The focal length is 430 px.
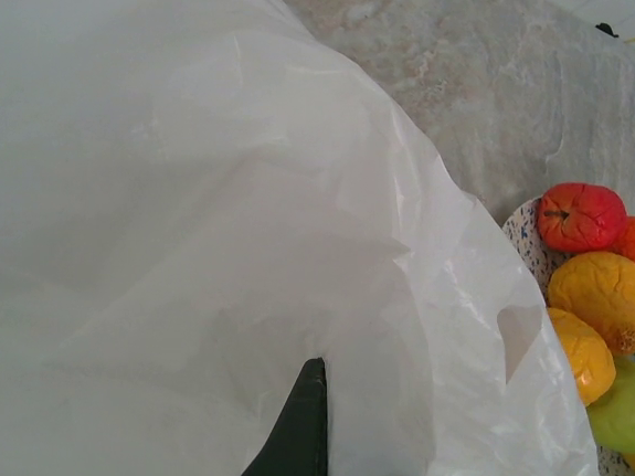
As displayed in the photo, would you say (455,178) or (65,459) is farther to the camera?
(455,178)

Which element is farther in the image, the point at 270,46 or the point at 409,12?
the point at 409,12

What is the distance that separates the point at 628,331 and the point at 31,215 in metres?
0.370

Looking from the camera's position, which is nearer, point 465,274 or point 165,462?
point 165,462

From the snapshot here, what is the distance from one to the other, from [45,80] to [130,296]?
11.1 centimetres

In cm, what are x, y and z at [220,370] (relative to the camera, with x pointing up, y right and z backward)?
(-6.6, -4.9, -21.7)

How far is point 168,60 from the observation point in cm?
22.5

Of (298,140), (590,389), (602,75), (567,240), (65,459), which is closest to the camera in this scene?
(65,459)

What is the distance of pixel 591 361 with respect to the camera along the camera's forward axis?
26.5 cm

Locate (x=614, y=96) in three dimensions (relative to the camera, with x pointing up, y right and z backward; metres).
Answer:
(0.169, 0.355, -0.506)

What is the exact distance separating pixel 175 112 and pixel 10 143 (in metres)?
0.074

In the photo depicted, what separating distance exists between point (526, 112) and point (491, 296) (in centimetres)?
27.2

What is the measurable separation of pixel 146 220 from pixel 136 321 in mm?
50

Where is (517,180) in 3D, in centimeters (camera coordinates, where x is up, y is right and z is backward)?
(5.2, 17.9, -38.4)

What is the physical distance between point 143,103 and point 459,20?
0.320 meters

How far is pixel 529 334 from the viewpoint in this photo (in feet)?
0.717

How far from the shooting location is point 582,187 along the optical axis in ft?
1.113

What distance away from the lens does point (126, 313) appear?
20.5cm

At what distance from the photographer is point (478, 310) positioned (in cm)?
21.8

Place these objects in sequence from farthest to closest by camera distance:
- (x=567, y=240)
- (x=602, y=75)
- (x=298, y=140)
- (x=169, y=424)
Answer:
(x=602, y=75), (x=567, y=240), (x=298, y=140), (x=169, y=424)

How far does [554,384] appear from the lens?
8.26 inches

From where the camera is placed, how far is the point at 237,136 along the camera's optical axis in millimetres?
229

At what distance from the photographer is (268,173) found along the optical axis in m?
0.229
